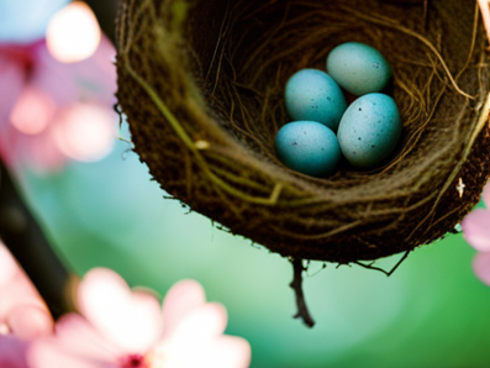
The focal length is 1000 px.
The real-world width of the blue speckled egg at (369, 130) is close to 22 millimeters.
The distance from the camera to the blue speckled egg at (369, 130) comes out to 363 millimeters.
